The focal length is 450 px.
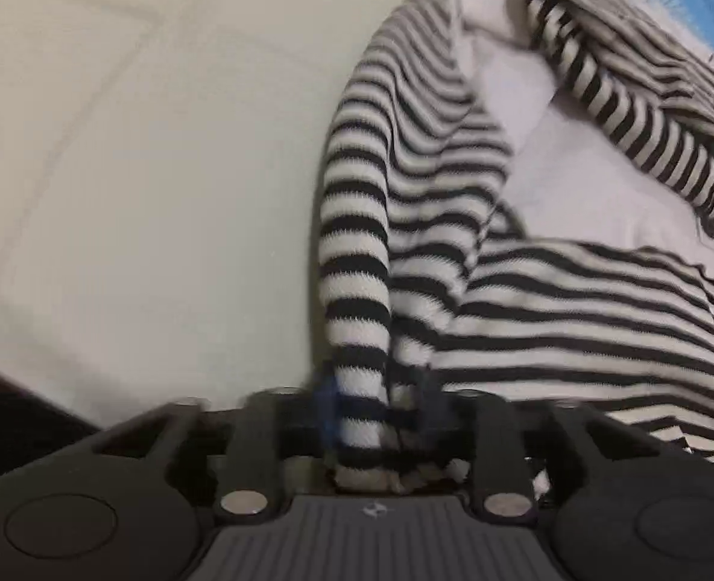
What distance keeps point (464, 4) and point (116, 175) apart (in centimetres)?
23.9

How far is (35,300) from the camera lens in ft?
0.53

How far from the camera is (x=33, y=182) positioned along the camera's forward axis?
16.8 centimetres

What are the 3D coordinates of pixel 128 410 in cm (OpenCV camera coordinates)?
(-9.5, 5.1, 16.4)

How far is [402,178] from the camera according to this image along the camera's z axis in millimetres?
191

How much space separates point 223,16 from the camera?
20.7 centimetres

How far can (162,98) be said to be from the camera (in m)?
0.19

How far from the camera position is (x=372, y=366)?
0.14m

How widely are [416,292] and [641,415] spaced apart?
139 mm

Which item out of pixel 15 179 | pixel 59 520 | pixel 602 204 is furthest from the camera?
pixel 602 204

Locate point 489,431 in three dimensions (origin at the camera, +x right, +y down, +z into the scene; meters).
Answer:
(0.027, 0.029, 0.084)

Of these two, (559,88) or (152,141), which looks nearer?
(152,141)

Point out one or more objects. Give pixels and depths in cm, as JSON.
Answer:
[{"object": "pale cream sheet", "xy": [119, 131], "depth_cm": 17.9}]

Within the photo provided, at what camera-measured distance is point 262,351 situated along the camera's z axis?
0.18m

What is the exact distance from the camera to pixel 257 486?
67 millimetres

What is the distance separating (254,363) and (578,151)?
0.673 feet

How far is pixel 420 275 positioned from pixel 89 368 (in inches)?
5.66

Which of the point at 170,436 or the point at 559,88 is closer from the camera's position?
the point at 170,436
